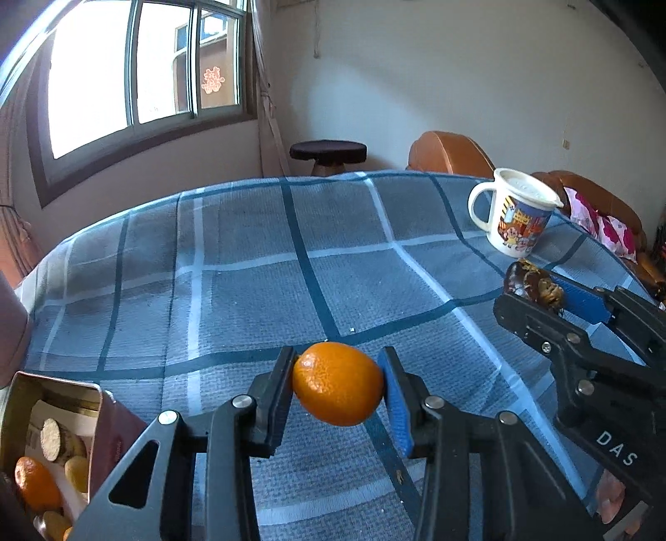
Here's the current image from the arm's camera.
**How far does the point at x=496, y=142 lie from the point of view of this shot?
(A) 3.602 metres
(B) 7.461 metres
(C) 1.739 metres**
(C) 1.739 metres

**Need depth of the point at x=531, y=385 from the camera.
(A) 0.404 metres
(B) 0.077 metres
(C) 0.134 metres
(D) 0.233 metres**
(C) 0.134 metres

**Looking at this photo, what's the depth of the point at x=271, y=313?
(A) 0.195 metres
(B) 0.115 metres
(C) 0.332 metres**
(A) 0.195 metres

**The point at x=400, y=122 or the point at x=352, y=286, which one's closer?
(A) the point at x=400, y=122
(B) the point at x=352, y=286**
(B) the point at x=352, y=286

**Answer this for the image: the point at x=379, y=230 closer to the camera than the point at x=227, y=137?
(A) Yes
(B) No**
(A) Yes

**I need the actual distance from the point at x=400, y=122 to the point at x=496, y=142, not the on-screen one.
(A) 0.935 metres
(B) 2.439 metres
(C) 1.510 metres
(D) 0.579 metres**
(A) 0.935 metres

**Please determine how far apart the point at x=227, y=137 and the point at x=379, y=230 are.
(A) 1.803 metres
(B) 0.296 metres
(C) 0.988 metres
(D) 0.541 metres**
(A) 1.803 metres

